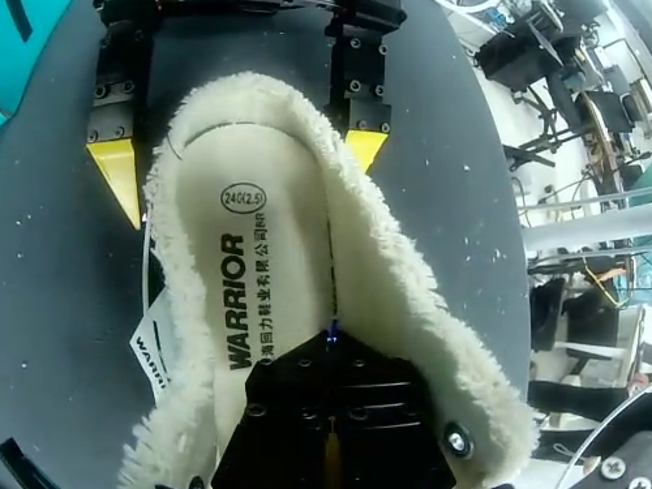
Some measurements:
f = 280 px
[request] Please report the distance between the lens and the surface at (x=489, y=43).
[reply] around 129.0 centimeters
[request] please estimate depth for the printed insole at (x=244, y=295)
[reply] around 9.7 centimeters
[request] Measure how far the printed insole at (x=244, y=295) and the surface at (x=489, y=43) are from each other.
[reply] around 220.9 centimeters
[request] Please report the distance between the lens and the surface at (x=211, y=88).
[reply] around 7.4 centimeters
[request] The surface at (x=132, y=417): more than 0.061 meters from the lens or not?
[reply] yes
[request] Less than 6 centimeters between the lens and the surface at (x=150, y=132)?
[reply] no
